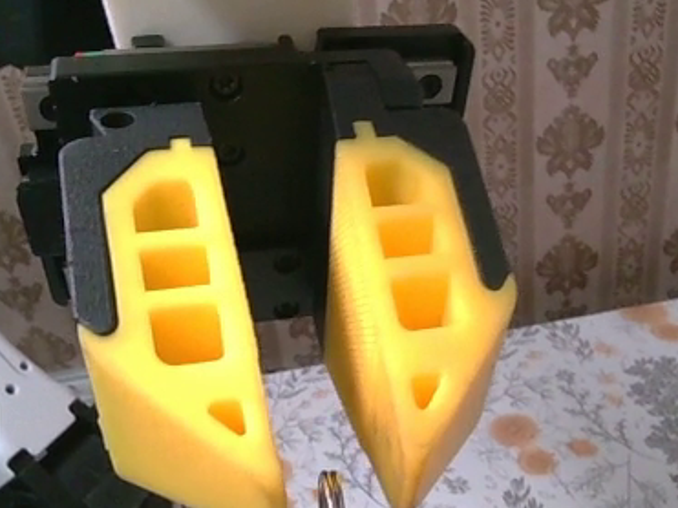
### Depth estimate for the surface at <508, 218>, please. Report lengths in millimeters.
About 741 mm.

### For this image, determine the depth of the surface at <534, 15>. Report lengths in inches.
Estimated at 25.9 in.

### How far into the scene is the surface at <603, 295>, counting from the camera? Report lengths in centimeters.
Depth: 79.5 cm.

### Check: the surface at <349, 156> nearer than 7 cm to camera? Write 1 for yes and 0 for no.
0

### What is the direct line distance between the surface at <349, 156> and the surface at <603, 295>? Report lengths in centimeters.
I get 72.9 cm.

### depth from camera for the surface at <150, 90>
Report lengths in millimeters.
Roughly 141 mm from the viewpoint.

